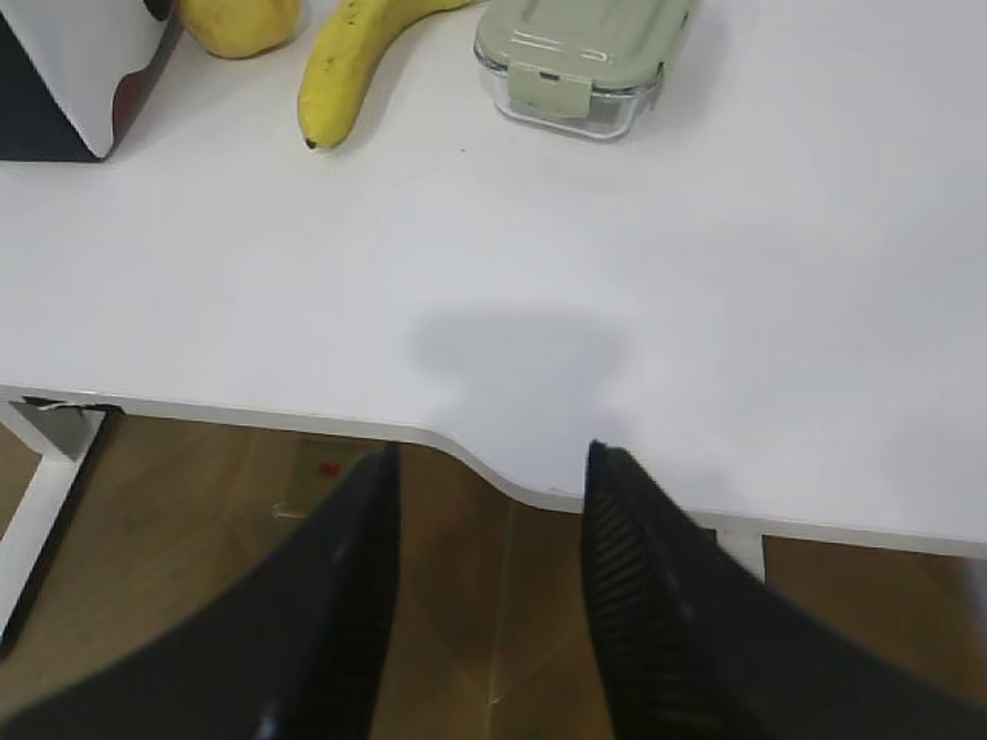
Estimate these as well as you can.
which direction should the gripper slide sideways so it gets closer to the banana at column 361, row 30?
left
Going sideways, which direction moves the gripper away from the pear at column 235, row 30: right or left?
right
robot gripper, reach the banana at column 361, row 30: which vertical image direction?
up
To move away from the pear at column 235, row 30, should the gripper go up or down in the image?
down
